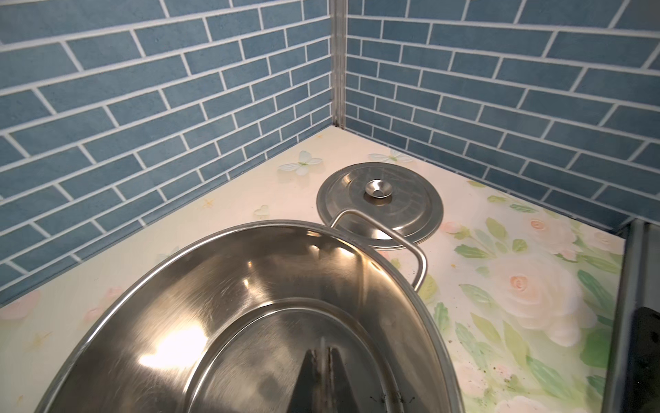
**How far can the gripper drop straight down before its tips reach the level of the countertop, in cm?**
23.9 centimeters

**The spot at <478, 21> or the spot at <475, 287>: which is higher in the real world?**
the spot at <478, 21>

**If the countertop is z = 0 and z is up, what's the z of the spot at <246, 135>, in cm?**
6.7 centimeters

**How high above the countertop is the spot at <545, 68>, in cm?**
20.4 centimeters

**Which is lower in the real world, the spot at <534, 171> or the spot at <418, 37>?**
the spot at <534, 171>

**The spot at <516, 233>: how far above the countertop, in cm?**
0.0 centimeters

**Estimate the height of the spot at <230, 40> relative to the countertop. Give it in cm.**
25.1 centimeters

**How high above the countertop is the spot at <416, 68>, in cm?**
17.2 centimeters

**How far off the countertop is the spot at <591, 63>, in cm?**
21.8 centimeters

